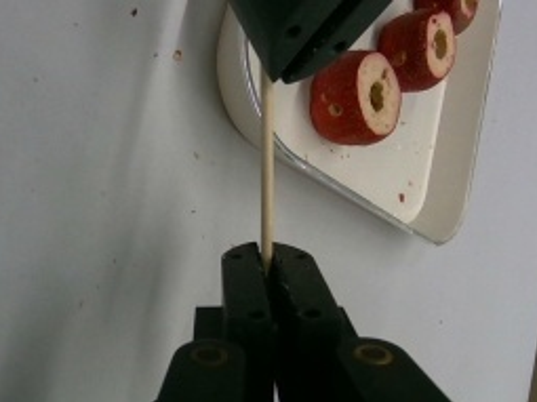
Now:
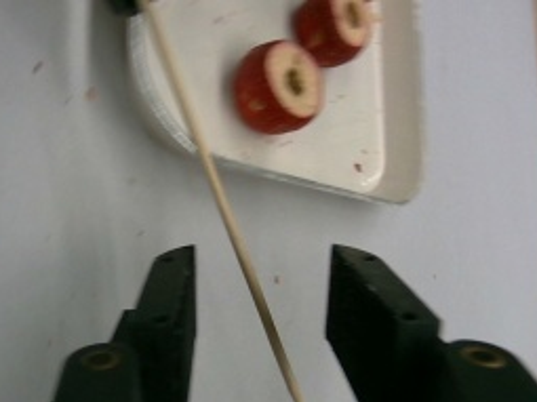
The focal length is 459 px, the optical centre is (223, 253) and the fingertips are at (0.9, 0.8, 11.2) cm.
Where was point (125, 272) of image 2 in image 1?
[171, 247]
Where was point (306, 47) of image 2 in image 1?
[391, 65]
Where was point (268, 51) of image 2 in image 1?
[363, 58]
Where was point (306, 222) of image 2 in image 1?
[341, 239]
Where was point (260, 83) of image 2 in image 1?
[347, 88]
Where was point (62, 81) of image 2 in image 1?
[154, 33]
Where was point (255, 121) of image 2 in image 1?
[328, 126]
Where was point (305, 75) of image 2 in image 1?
[386, 92]
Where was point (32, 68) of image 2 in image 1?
[131, 10]
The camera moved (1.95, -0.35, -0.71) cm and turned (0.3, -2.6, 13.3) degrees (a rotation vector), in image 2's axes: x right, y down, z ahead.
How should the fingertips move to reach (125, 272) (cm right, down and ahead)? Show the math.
In image 1: (171, 247)
Lens distortion: small
Corrected for the turn = (171, 247) rotated by (-0.3, 2.6, -13.3) degrees = (192, 259)
Disparity in x = 192 - 125 = 67 px
Pixels from centre = 192 - 223 = -31 px
Depth = (focal length * move right - pixels from centre * move ahead) / disparity = (459 * 1.95 - (-31) * (-0.71)) / 67 = (895.05 - 22.01) / 67 = 873.04 / 67 = 13.0 cm
Right of the camera = (x - centre x) * depth / focal length = (125 - 223) * 13.0 / 459 = -2.8 cm
Down from the camera = (y - centre y) * depth / focal length = (272 - 253) * 13.0 / 459 = 0.5 cm
From the fingertips = (right, down, depth) - fingertips = (-2.8, 0.5, 13.0) - (0.9, 0.8, 11.2) = (-3.7, -0.3, 1.8) cm
Between the fingers? no
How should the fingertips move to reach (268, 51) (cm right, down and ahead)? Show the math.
In image 1: (363, 58)
Lens distortion: small
Corrected for the turn = (363, 58) rotated by (-0.3, 2.6, -13.3) degrees = (336, 29)
Disparity in x = 336 - 268 = 68 px
Pixels from centre = 336 - 223 = 113 px
Depth = (focal length * move right - pixels from centre * move ahead) / disparity = (459 * 1.95 - 113 * (-0.71)) / 68 = (895.05 - (-80.23)) / 68 = 975.28 / 68 = 14.3 cm
Right of the camera = (x - centre x) * depth / focal length = (268 - 223) * 14.3 / 459 = 1.4 cm
Down from the camera = (y - centre y) * depth / focal length = (51 - 253) * 14.3 / 459 = -6.3 cm
From the fingertips = (right, down, depth) - fingertips = (1.4, -6.3, 14.3) - (0.9, 0.8, 11.2) = (0.5, -7.1, 3.1) cm
Between the fingers? no
